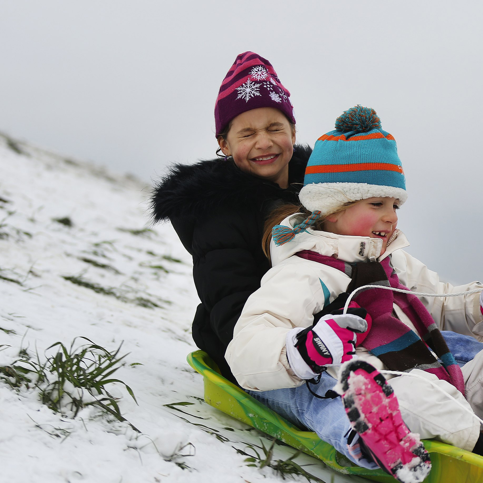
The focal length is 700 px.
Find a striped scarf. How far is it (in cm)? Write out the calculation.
Position in the image: (389, 325)
Edges: (311, 251), (464, 393)
Span in pixels = √((464 - 311)² + (393 - 251)²) = 209 px
Physical span ≈ 43.2 cm
Depth = focal length · physical span / span in pixels = 700 · 43.2 / 209 = 144.7 cm
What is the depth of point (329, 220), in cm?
158.4
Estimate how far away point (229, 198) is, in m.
1.631
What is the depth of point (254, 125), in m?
1.728
